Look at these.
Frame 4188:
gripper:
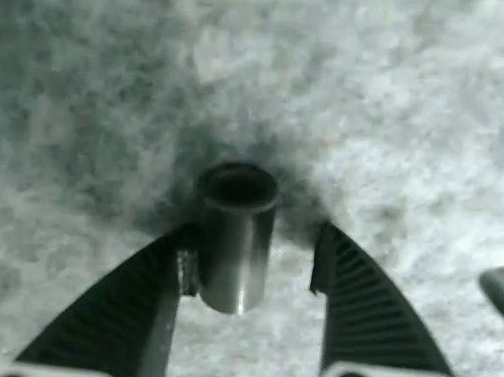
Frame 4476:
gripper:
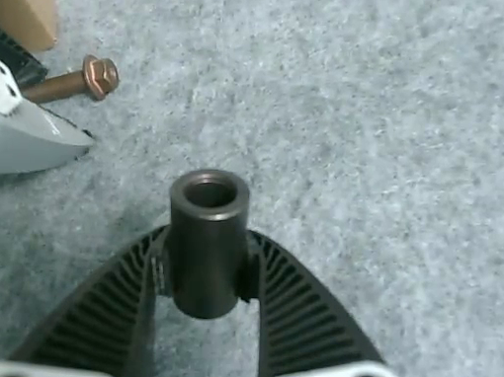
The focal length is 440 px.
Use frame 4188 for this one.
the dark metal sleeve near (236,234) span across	0.7 inches
